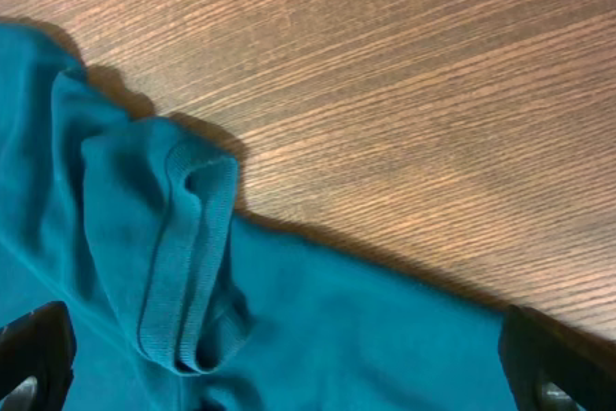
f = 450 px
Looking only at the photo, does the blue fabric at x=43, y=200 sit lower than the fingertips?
No.
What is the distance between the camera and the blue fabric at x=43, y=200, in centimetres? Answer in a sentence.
The z-distance from the camera to the blue fabric is 25.2 centimeters.
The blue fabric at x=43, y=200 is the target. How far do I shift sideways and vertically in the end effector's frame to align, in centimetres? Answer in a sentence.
The in-plane displacement from the gripper axis to the blue fabric at x=43, y=200 amounts to 14.5 centimeters left and 5.3 centimeters down.
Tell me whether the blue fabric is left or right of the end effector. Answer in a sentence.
Relative to the end effector, the blue fabric falls on the left.
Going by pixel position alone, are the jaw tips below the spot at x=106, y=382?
No.
